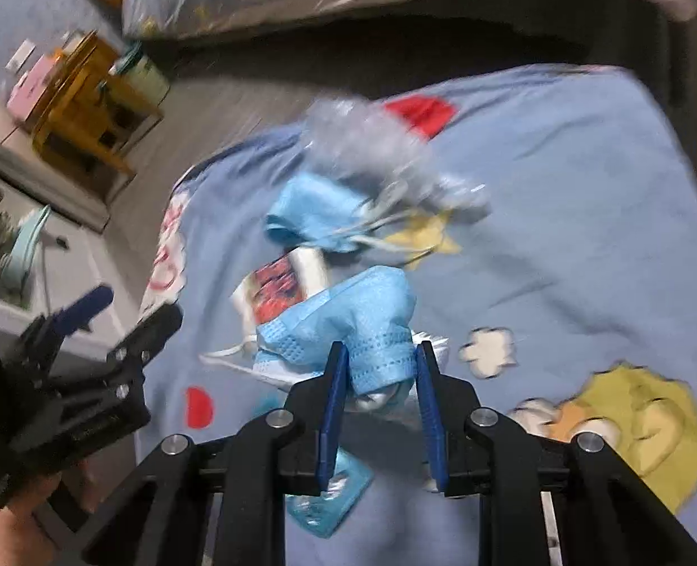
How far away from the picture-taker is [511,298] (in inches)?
7.51

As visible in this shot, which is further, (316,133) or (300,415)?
(316,133)

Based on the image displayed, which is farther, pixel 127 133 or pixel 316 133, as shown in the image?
pixel 127 133

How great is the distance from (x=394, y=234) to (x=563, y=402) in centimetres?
15.6

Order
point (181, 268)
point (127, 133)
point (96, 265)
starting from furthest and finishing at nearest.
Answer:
1. point (127, 133)
2. point (96, 265)
3. point (181, 268)

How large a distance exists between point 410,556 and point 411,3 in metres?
0.676

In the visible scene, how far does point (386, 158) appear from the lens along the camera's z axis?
0.714 ft

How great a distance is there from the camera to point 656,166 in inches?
6.28

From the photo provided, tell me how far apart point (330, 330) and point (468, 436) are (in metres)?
0.066

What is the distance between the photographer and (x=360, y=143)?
22.0 cm

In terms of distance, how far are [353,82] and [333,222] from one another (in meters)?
0.570

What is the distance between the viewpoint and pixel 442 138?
0.243 meters

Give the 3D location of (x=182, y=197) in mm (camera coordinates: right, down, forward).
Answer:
(-195, -98, 364)

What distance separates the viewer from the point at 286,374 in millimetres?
146

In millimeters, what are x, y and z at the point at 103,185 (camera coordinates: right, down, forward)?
(-1051, -395, 1158)

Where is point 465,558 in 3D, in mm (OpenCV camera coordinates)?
(64, 165, 148)

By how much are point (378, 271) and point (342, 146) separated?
0.135 meters

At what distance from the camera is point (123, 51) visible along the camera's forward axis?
103.2 centimetres

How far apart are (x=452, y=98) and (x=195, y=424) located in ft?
1.132

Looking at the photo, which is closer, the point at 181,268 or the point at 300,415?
the point at 300,415

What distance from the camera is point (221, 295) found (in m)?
0.290

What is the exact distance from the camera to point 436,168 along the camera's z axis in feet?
0.781

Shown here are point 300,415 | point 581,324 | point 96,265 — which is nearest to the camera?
point 300,415
